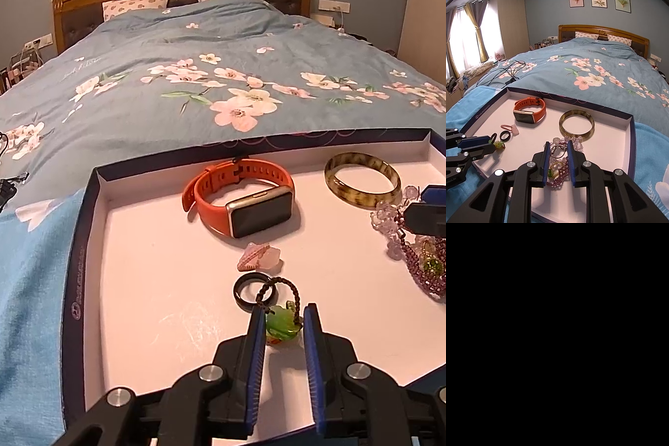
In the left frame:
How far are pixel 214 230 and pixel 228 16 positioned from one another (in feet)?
5.376

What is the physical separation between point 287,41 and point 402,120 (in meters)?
0.751

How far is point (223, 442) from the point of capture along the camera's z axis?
3.99 inches

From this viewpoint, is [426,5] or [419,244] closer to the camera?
[419,244]

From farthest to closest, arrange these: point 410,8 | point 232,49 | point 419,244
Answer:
1. point 410,8
2. point 232,49
3. point 419,244

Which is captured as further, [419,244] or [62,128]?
[62,128]

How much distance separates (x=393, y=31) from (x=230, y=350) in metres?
2.767

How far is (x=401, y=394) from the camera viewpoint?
57 millimetres

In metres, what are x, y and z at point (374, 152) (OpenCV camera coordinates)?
(0.129, -0.063, 0.235)

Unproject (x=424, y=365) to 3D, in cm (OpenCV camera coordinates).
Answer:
(9.7, 7.2, 11.4)

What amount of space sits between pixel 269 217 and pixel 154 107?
343mm

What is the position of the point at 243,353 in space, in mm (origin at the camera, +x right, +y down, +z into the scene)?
(5, 40, 87)

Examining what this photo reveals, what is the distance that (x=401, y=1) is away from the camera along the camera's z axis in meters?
1.647

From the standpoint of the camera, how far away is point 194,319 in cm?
14.9

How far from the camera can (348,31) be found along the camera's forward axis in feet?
6.200

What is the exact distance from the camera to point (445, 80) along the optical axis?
4.997ft

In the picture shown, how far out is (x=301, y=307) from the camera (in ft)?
0.488

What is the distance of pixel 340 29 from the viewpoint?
1.736 meters

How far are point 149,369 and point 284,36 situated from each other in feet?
4.475

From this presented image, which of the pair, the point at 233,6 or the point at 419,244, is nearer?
the point at 419,244

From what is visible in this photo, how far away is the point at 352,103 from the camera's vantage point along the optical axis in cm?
53.1

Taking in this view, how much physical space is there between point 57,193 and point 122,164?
0.204 meters

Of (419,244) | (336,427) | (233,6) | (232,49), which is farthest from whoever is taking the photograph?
(233,6)
